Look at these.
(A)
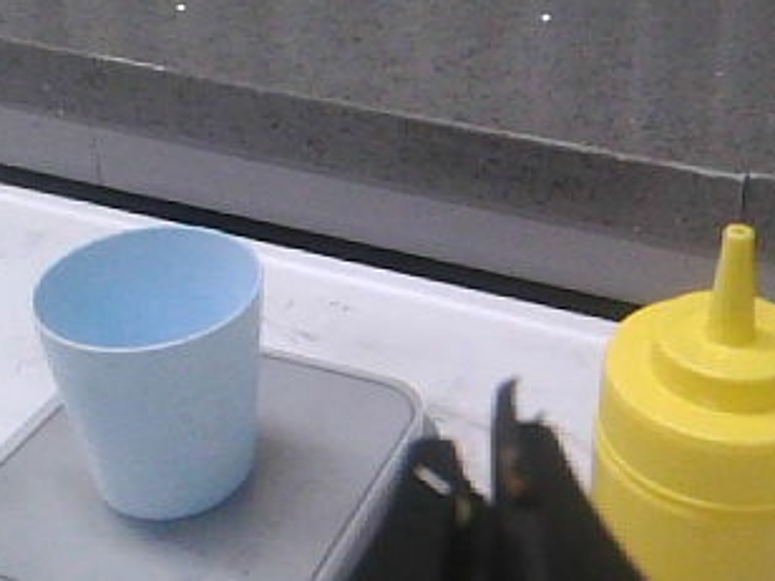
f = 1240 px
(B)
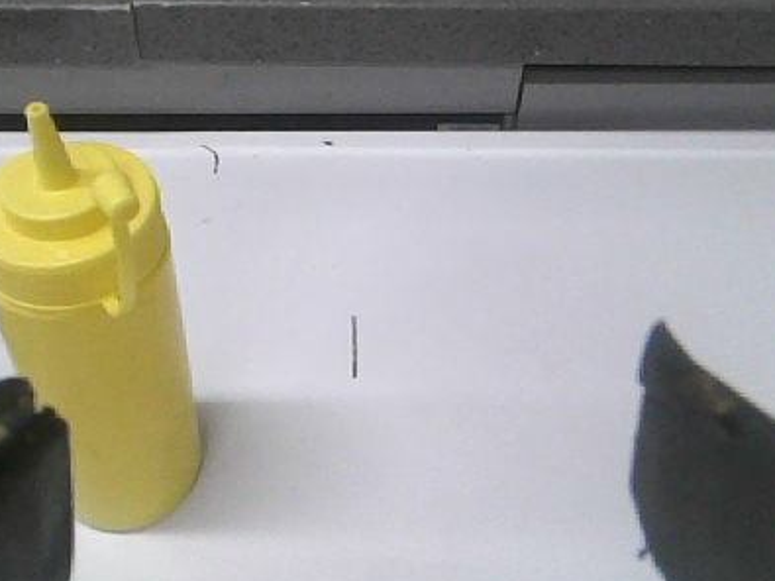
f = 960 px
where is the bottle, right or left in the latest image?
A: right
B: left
B
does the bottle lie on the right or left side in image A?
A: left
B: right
B
